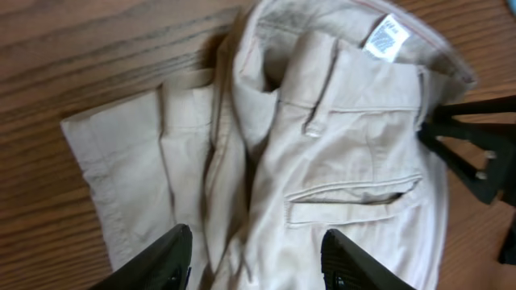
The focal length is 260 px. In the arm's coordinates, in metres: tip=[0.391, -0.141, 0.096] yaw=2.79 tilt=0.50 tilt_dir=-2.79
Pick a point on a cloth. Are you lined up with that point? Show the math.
Cloth: pixel (266, 153)
Spot straight below the gripper: (205, 177)
Offset right in the image ≈ 0.029 m
Offset up in the image ≈ 0.020 m
Image right, in the arm's axes = (cos(yaw), sin(yaw)) = (cos(2.79), sin(2.79)) = (-0.939, 0.344)
Image up, in the arm's axes = (-sin(yaw), cos(yaw)) = (-0.344, -0.939)
Move = offset right · image right + offset up · image up = 0.029 · (-0.939, 0.344) + 0.020 · (-0.344, -0.939) = (-0.034, -0.009) m
Target = tip + move = (0.391, -0.141) + (-0.034, -0.009) = (0.357, -0.150) m
Length of the move = √((-0.034)² + (-0.009)²) = 0.035 m
Lined up (within 0.02 m)? 0.035 ≥ 0.02, so no
